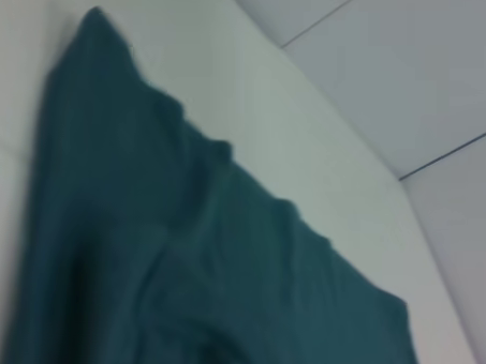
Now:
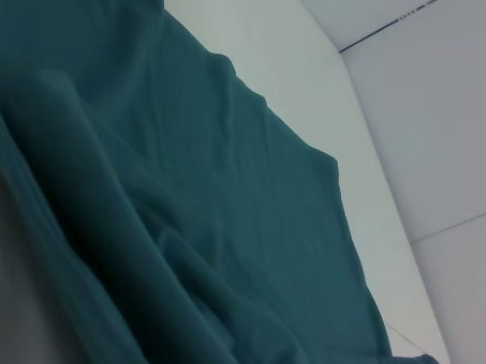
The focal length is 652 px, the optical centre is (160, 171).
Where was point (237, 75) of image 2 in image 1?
[302, 218]
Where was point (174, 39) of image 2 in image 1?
[242, 187]
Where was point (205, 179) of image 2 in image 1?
[275, 328]
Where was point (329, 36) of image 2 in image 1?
[388, 166]
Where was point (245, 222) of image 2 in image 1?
out of view
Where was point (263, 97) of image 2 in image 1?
[329, 239]
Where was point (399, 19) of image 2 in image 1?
[460, 149]
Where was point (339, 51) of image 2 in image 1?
[399, 179]
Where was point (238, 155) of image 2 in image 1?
[306, 300]
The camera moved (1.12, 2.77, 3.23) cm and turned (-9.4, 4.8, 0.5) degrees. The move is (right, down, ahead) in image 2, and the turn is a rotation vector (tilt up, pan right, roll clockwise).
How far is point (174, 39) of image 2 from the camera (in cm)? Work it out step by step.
Same point in image 1: (242, 187)
Lens distortion: small
Corrected for the turn = (242, 187) rotated by (9.4, -4.8, -0.5) degrees = (187, 79)
Parallax in y = 79 - 39 = 40 px
Pixels from centre = 79 - 171 = -92 px
Depth = (focal length * move down - pixels from centre * move ahead) / parallax = (652 * 2.77 - (-92) * 3.23) / 40 = (1806.04 - (-297.16)) / 40 = 2103.2 / 40 = 52.6 cm
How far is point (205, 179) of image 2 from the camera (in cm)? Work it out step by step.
Same point in image 1: (275, 328)
Lens distortion: small
Corrected for the turn = (275, 328) rotated by (9.4, -4.8, -0.5) degrees = (218, 216)
Parallax in y = 216 - 179 = 37 px
Pixels from centre = 216 - 171 = 45 px
Depth = (focal length * move down - pixels from centre * move ahead) / parallax = (652 * 2.77 - 45 * 3.23) / 37 = (1806.04 - 145.35) / 37 = 1660.69 / 37 = 44.9 cm
